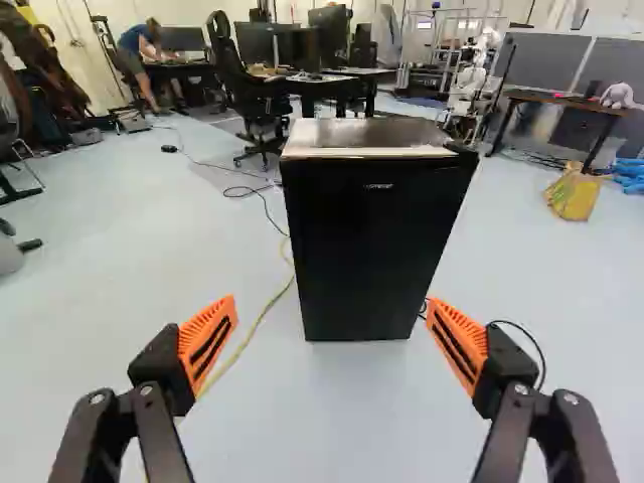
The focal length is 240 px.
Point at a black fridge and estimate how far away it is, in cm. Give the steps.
Pixel: (362, 252)
Edge pixels: (289, 230), (452, 228)
Size in the image = sqrt((452 - 289)^2 + (230 - 228)^2) = 163 px
Actual size: about 45.4 cm
Distance from the camera = focal length * actual size / size in the image = 240 * 45.4 / 163 = 66.8 cm
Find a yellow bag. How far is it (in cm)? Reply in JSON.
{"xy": [574, 193], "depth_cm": 171.9}
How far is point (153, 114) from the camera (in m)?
4.75
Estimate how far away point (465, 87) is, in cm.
255.1
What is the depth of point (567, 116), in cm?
247.7
